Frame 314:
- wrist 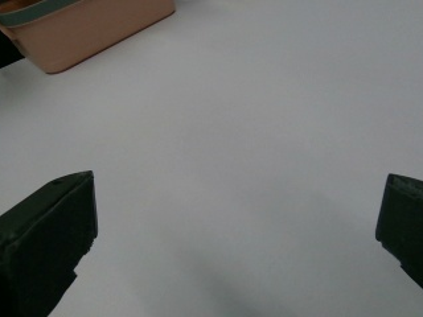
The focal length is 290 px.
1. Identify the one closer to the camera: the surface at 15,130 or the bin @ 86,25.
The surface at 15,130.
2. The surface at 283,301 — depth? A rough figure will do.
Roughly 14cm.
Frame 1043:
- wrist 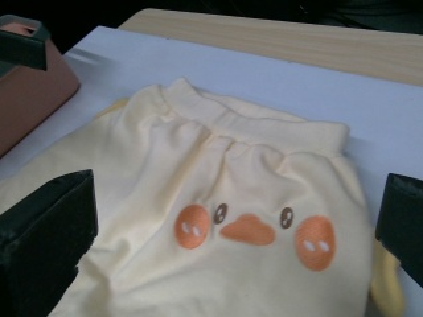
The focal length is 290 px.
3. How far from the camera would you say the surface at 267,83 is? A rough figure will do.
Roughly 29cm.
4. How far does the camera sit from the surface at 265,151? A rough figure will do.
Roughly 21cm.
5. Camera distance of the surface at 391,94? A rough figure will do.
Roughly 23cm.
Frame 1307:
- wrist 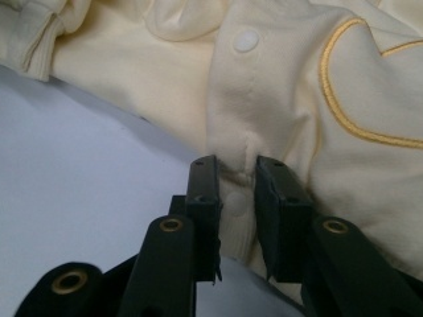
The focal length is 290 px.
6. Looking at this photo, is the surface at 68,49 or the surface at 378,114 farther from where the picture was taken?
The surface at 68,49.
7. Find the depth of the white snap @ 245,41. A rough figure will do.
Roughly 9cm.
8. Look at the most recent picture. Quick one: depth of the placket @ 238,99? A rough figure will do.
Roughly 9cm.
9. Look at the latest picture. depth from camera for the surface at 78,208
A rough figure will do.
Roughly 13cm.
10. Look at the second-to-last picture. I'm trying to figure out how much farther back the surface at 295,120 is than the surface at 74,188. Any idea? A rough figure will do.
Roughly 15cm.
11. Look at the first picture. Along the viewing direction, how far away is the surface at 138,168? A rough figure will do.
Roughly 24cm.
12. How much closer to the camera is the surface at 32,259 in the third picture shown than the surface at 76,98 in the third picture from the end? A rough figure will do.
23cm.
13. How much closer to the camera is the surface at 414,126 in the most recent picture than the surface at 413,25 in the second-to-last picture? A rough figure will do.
116cm.
